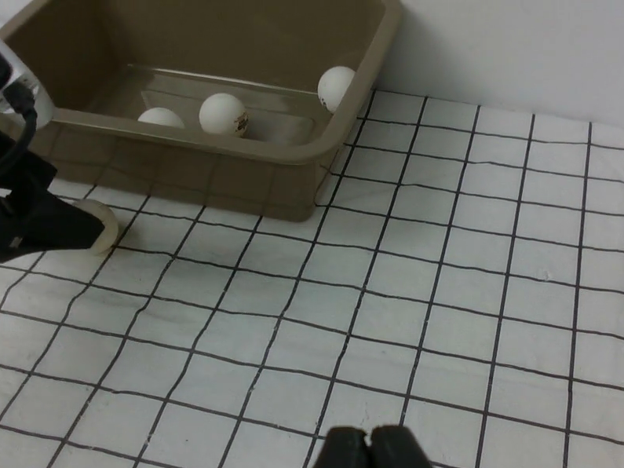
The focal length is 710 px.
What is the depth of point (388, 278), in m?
0.506
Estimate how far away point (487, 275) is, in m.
0.506
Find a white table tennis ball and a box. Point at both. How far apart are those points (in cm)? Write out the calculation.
White table tennis ball: at (223, 116), depth ≈ 58.7 cm
Box: at (125, 56), depth ≈ 67.8 cm
Offset in the image plane ≈ 13.4 cm
Depth offset = 67.8 − 58.7 = 9.1 cm
Total distance = √(offset in the image plane² + depth offset²) = √(13.4² + 9.1²) = 16.2 cm
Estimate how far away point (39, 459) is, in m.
0.417
